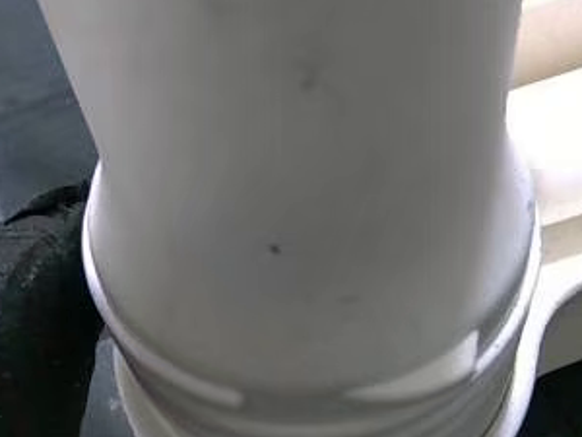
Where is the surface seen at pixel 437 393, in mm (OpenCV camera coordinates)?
(13, 15, 72)

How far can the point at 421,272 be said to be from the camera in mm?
65

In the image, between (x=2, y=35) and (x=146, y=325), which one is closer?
(x=146, y=325)

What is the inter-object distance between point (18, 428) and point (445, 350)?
0.039m

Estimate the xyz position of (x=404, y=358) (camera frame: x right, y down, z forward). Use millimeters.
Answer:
(10, 12, 69)

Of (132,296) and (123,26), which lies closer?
(123,26)

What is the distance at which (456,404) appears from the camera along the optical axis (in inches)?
3.03

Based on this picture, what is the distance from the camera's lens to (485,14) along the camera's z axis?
5.3 cm

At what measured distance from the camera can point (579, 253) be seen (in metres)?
0.106

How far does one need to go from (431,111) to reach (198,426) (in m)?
0.041

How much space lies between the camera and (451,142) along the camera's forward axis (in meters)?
0.057

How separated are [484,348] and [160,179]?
0.115 ft

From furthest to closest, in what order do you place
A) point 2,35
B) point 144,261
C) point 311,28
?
point 2,35 > point 144,261 > point 311,28

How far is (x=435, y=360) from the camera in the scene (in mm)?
71

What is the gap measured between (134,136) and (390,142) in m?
0.019

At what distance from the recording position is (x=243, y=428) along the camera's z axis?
0.076 meters

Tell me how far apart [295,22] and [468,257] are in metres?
0.028

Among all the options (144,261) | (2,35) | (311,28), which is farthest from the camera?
(2,35)

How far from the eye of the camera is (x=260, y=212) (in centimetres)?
5.9

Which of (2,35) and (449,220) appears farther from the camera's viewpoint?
(2,35)

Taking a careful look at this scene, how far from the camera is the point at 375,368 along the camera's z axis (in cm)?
6.9

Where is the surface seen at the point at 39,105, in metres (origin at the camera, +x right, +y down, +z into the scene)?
(-0.054, -0.024, 0.169)

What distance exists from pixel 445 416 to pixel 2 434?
0.131 ft
